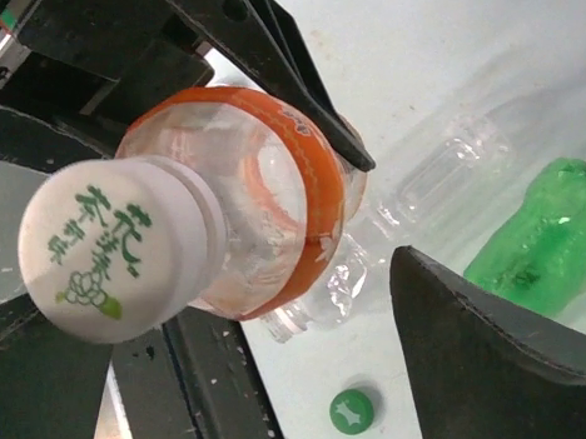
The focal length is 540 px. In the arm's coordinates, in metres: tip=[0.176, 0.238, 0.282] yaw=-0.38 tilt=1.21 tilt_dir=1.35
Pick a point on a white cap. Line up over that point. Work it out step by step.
White cap: pixel (122, 240)
Where the gripper would land: (254, 255)
Error right in the picture ≈ 0.008 m (as if seen from straight overhead; perspective puts the point's pixel left of the landing spot)
Error up in the picture ≈ -0.010 m (as if seen from straight overhead; perspective puts the point's pixel above the landing spot)
Picture right, in the arm's axes = (cos(yaw), sin(yaw)) = (cos(-0.38), sin(-0.38)) = (0.929, -0.371)
Picture up, in the arm's axes = (-sin(yaw), cos(yaw)) = (0.371, 0.929)
Move = error right * picture right + error up * picture up = 0.008 * (0.929, -0.371) + (-0.010) * (0.371, 0.929) = (0.004, -0.012) m
Goal = tip + move = (0.176, 0.238) + (0.004, -0.012) = (0.180, 0.226) m
Length of the move = sqrt(0.004^2 + (-0.012)^2) = 0.013 m
Already lined up (within 0.02 m)? 0.013 < 0.02, so yes
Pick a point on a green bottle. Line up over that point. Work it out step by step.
Green bottle: pixel (571, 220)
Where the gripper would land: (254, 255)
Error right in the picture ≈ 0.107 m
Error up in the picture ≈ 0.048 m
Picture right, in the arm's axes = (cos(yaw), sin(yaw)) = (cos(-0.38), sin(-0.38)) = (0.929, -0.371)
Picture up, in the arm's axes = (-sin(yaw), cos(yaw)) = (0.371, 0.929)
Move = error right * picture right + error up * picture up = 0.107 * (0.929, -0.371) + 0.048 * (0.371, 0.929) = (0.117, 0.005) m
Goal = tip + move = (0.176, 0.238) + (0.117, 0.005) = (0.293, 0.243) m
Length of the move = sqrt(0.117^2 + 0.005^2) = 0.117 m
Already lined up (within 0.02 m)? 0.117 >= 0.02, so no
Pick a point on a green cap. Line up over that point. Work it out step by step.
Green cap: pixel (351, 405)
Where the gripper would land: (254, 255)
Error right in the picture ≈ -0.045 m (as if seen from straight overhead; perspective puts the point's pixel right of the landing spot)
Error up in the picture ≈ -0.061 m
Picture right, in the arm's axes = (cos(yaw), sin(yaw)) = (cos(-0.38), sin(-0.38)) = (0.929, -0.371)
Picture up, in the arm's axes = (-sin(yaw), cos(yaw)) = (0.371, 0.929)
Move = error right * picture right + error up * picture up = -0.045 * (0.929, -0.371) + (-0.061) * (0.371, 0.929) = (-0.064, -0.040) m
Goal = tip + move = (0.176, 0.238) + (-0.064, -0.040) = (0.112, 0.198) m
Length of the move = sqrt((-0.064)^2 + (-0.040)^2) = 0.075 m
Already lined up (within 0.02 m)? 0.075 >= 0.02, so no
